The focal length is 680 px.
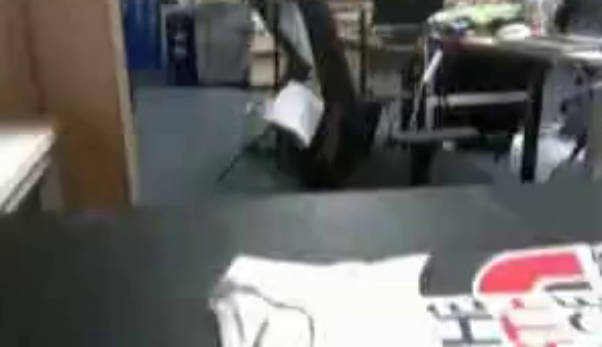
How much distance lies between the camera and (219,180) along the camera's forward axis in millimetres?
3548

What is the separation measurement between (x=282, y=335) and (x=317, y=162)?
160.9cm

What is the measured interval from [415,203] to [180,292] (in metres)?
0.277

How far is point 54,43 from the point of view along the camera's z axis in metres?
1.300

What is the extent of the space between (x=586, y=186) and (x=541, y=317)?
0.304 metres

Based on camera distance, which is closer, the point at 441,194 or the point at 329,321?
the point at 329,321

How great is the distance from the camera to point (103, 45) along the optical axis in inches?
44.01

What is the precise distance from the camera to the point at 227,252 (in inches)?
22.93

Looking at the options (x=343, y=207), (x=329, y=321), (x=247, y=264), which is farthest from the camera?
(x=343, y=207)

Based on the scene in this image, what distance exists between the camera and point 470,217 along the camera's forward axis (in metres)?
0.642

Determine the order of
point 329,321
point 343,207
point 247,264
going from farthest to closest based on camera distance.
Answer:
1. point 343,207
2. point 247,264
3. point 329,321

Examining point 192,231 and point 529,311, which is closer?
point 529,311

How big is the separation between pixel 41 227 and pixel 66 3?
26.49 inches

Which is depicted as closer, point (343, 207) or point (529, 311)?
point (529, 311)

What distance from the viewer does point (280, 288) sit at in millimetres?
499

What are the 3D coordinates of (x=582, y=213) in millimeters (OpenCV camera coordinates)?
(258, 38, 644)

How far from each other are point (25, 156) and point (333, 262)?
2.010 ft

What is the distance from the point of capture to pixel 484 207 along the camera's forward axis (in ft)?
2.199

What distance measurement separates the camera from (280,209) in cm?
68.2

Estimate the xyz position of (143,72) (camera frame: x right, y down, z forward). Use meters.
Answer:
(-1.495, -0.952, 6.341)

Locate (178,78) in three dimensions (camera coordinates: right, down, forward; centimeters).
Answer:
(-115.4, -88.2, 628.8)

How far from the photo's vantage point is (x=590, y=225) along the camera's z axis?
0.616 meters

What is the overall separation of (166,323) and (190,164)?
3432 millimetres
